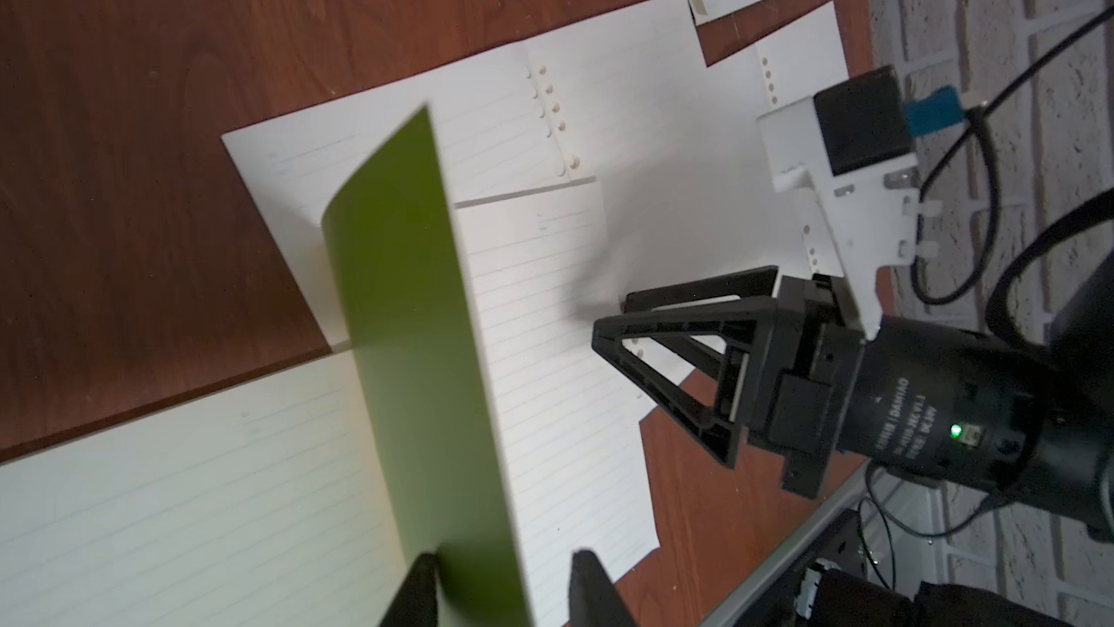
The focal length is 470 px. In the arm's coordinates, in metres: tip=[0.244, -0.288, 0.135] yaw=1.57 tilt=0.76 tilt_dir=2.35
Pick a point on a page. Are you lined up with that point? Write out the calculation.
Page: at (174, 563)
Spot straight below the gripper: (349, 434)
Gap right in the image ≈ -0.058 m
Gap up in the image ≈ -0.034 m
Image right, in the arm's axes = (cos(yaw), sin(yaw)) = (cos(1.57), sin(1.57)) = (0.001, 1.000)
Image up, in the arm's axes = (-sin(yaw), cos(yaw)) = (-1.000, 0.001)
Move = gap right × image right + gap up × image up = -0.058 × (0.001, 1.000) + (-0.034) × (-1.000, 0.001) = (0.034, -0.058) m
Goal = tip + move = (0.244, -0.288) + (0.034, -0.058) = (0.278, -0.346) m
Distance to move = √(0.034² + (-0.058)²) = 0.067 m
Lined up (within 0.02 m)? 0.067 ≥ 0.02, so no
